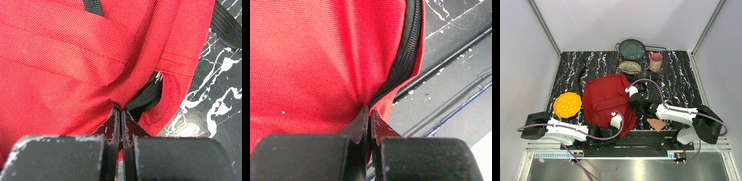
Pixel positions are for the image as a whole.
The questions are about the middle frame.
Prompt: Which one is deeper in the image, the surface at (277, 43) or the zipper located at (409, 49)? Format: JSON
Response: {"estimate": "zipper located at (409, 49)"}

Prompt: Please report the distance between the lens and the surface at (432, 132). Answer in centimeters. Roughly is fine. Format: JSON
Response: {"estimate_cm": 19}

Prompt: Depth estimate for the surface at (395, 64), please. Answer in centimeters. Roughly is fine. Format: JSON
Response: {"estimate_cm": 15}

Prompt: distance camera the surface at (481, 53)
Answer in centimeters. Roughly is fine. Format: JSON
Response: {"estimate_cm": 20}

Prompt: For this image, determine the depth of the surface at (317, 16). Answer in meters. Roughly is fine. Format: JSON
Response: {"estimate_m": 0.12}

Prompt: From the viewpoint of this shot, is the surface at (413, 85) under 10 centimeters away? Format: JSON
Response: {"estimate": false}

